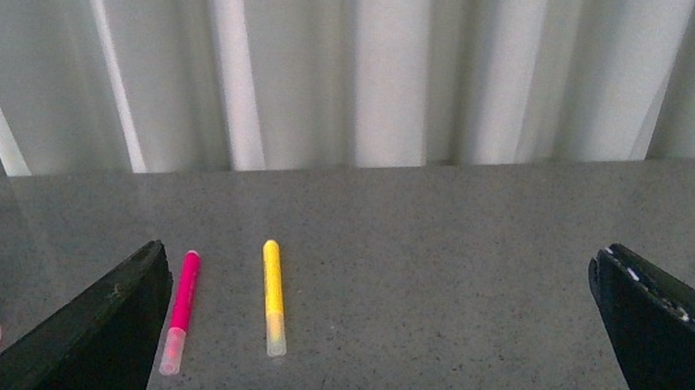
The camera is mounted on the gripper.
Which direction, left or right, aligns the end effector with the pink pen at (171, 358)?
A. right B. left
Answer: B
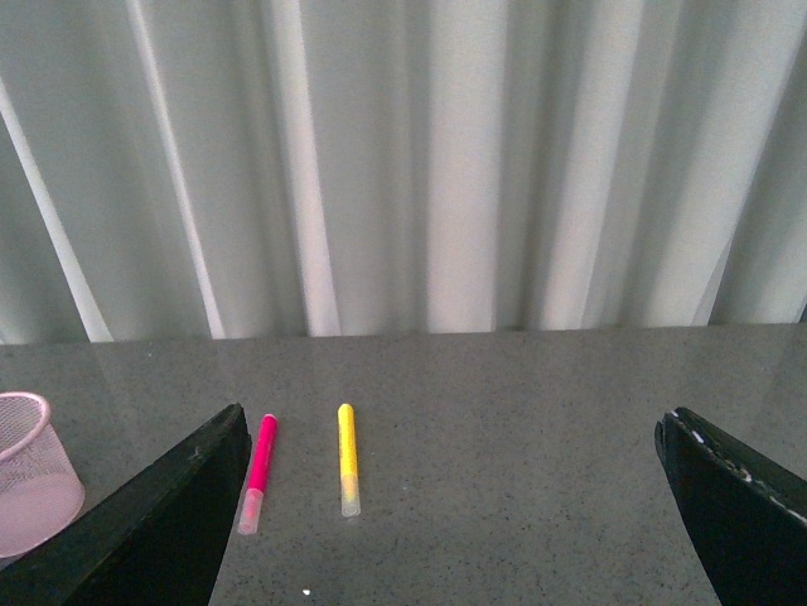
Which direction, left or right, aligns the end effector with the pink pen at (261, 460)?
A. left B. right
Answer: A
